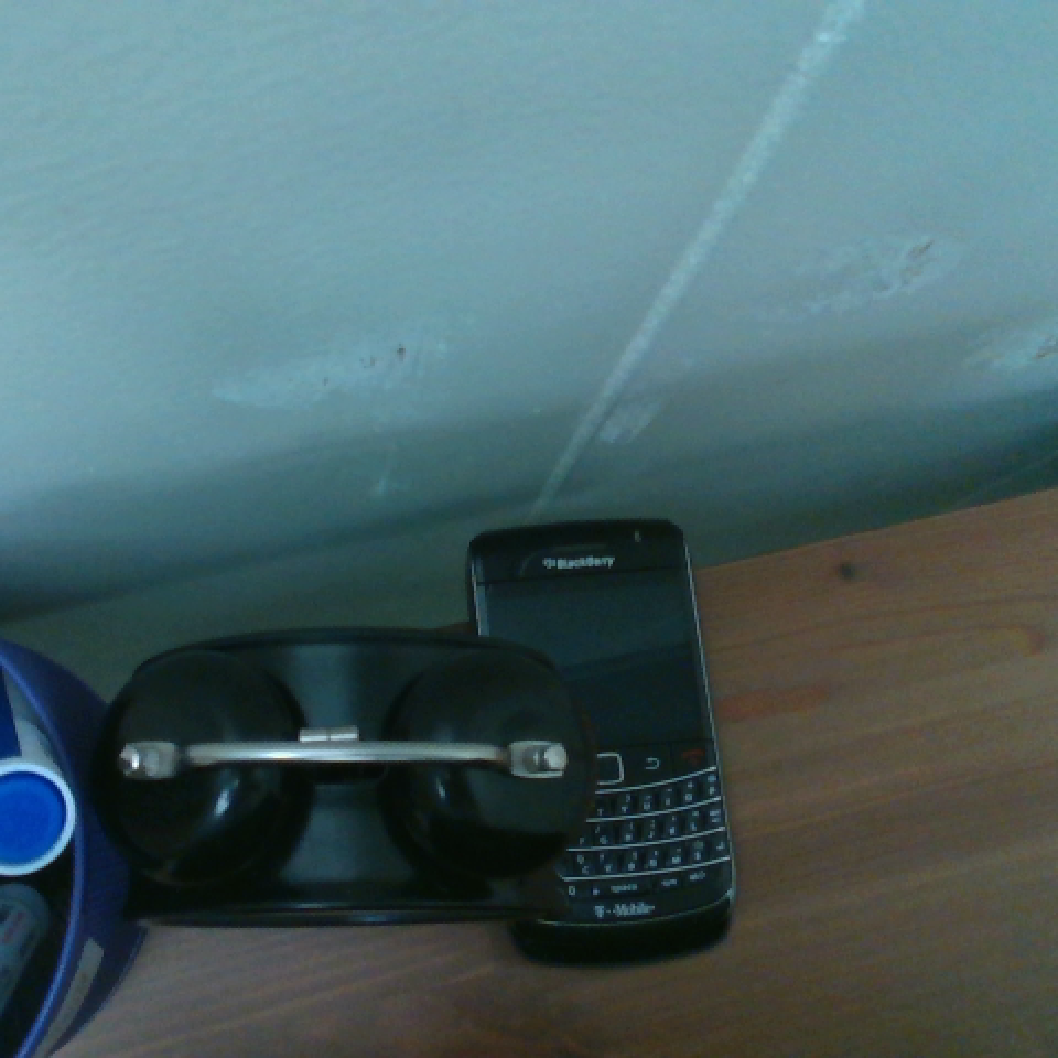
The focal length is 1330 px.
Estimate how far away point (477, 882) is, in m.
0.25
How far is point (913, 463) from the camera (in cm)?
44.9
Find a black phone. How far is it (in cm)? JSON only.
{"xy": [596, 594], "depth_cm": 35.0}
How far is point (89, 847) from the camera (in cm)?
24.5
